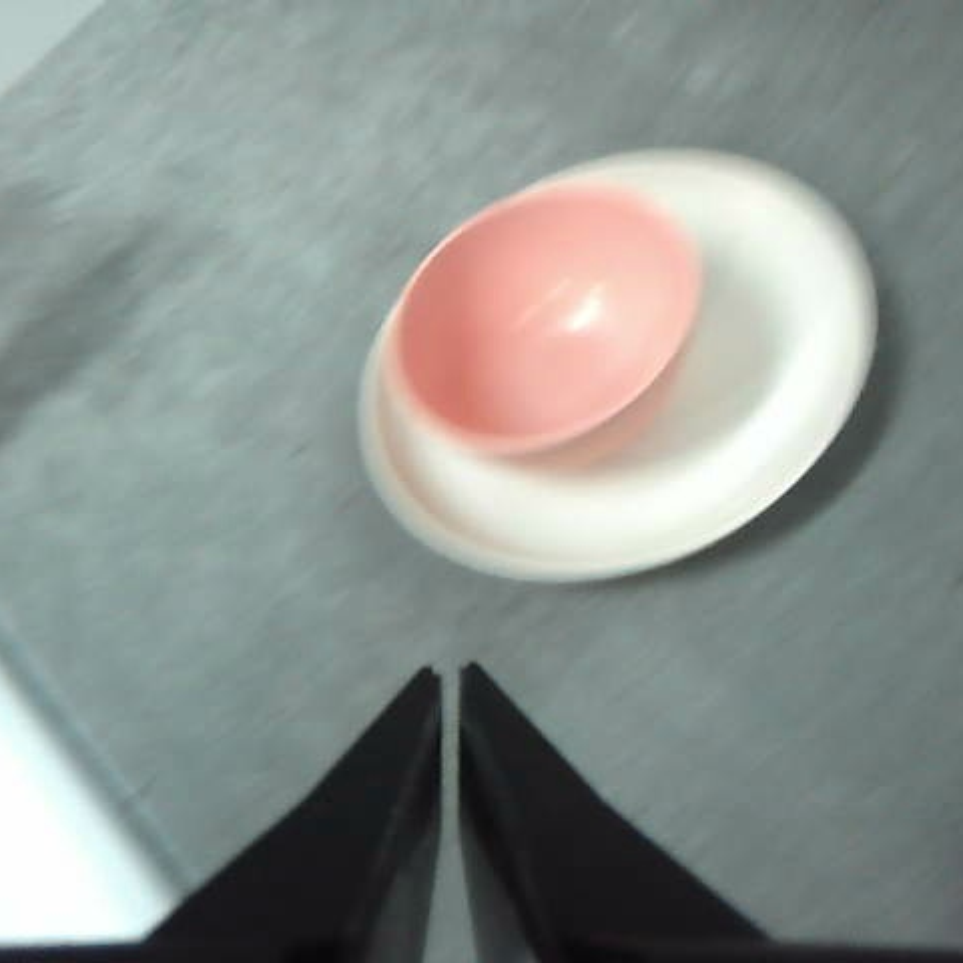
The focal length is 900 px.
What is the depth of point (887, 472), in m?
0.325
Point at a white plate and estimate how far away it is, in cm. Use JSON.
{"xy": [757, 396], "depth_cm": 35.0}
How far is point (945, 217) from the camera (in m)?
0.372
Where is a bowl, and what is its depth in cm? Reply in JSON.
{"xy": [552, 305], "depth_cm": 39.8}
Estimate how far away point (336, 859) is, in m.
0.076
